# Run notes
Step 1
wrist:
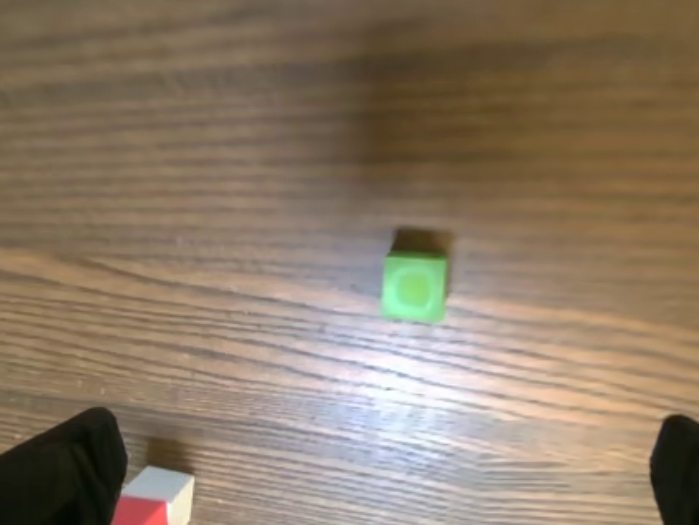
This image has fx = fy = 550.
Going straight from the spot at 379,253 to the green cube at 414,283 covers 3.4 cm.
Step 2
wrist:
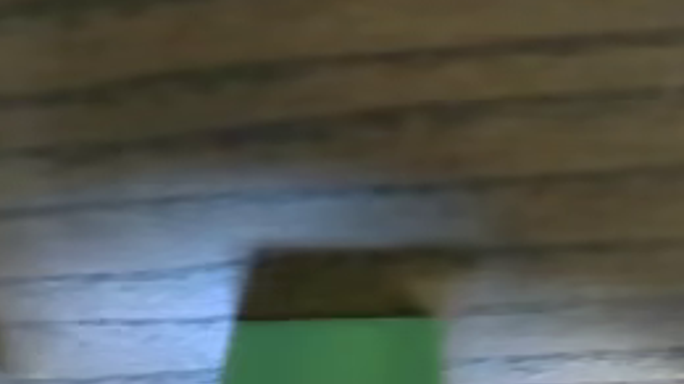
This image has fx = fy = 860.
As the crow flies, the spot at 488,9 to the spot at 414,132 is 1.6 cm.
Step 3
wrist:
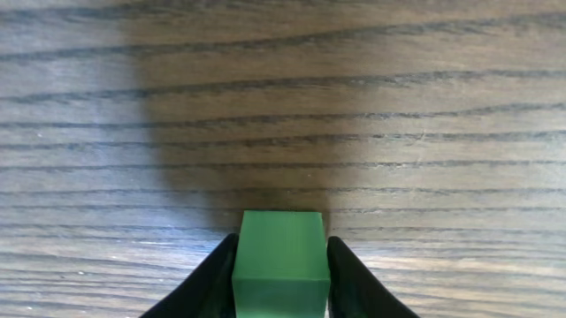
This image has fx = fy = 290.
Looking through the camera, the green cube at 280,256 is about 8.0 cm away.
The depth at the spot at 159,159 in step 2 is 9.9 cm.
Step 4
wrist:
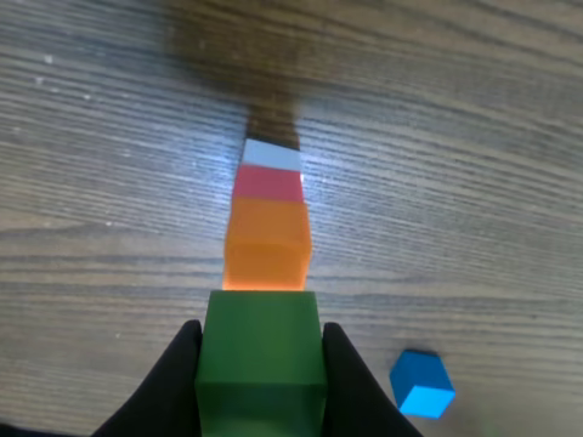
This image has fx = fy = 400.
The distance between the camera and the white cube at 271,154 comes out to 17.1 cm.
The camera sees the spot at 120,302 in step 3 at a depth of 12.4 cm.
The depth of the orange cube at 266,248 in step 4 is 11.9 cm.
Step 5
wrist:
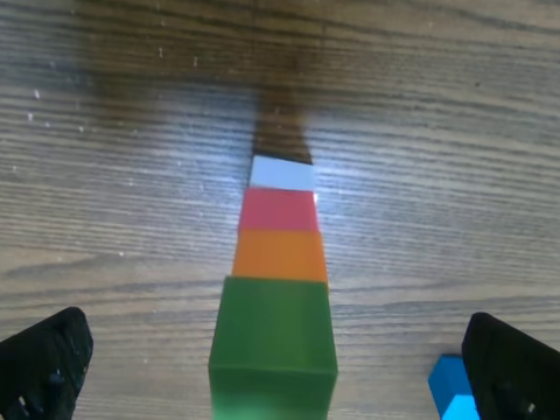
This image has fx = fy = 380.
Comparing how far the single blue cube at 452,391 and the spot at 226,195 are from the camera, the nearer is the spot at 226,195.
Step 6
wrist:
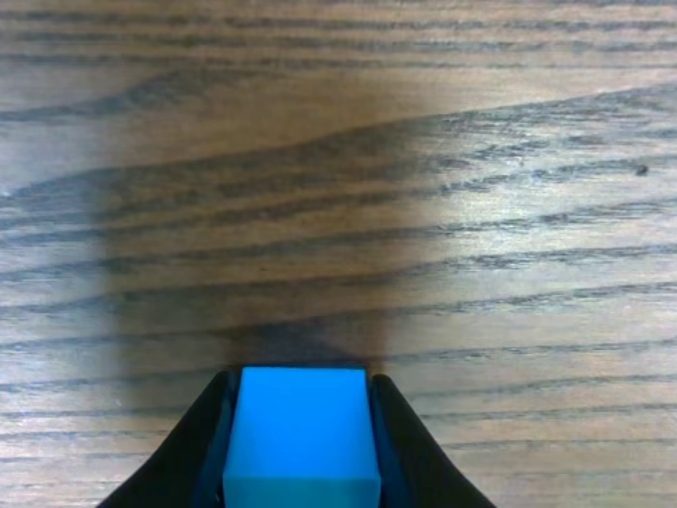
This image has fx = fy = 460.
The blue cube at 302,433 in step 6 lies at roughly 7.8 cm from the camera.
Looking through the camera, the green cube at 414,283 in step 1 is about 21.9 cm away.
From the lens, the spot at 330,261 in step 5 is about 19.0 cm away.
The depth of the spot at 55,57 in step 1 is 26.3 cm.
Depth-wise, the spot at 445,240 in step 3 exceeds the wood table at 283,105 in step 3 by 2.4 cm.
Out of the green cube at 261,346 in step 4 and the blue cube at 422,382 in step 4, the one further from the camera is the blue cube.
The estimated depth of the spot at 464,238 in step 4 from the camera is 21.0 cm.
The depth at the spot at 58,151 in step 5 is 16.1 cm.
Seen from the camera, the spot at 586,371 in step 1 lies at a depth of 23.8 cm.
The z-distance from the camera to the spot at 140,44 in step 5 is 14.0 cm.
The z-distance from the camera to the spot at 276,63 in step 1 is 24.6 cm.
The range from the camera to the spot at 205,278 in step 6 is 8.5 cm.
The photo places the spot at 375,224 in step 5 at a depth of 17.9 cm.
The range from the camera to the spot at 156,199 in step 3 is 9.6 cm.
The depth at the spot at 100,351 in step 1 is 27.6 cm.
